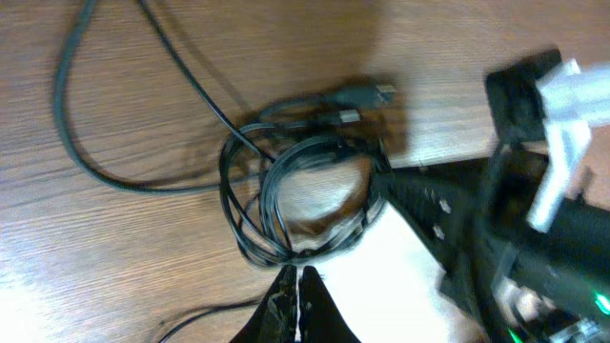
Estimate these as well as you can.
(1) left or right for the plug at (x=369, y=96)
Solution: Right
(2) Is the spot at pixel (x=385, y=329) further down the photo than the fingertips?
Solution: Yes
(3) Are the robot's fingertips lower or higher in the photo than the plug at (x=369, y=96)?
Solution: Lower
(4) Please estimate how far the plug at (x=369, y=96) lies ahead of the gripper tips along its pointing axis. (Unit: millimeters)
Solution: Roughly 146 millimeters
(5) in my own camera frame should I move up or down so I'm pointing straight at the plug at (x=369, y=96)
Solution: Up
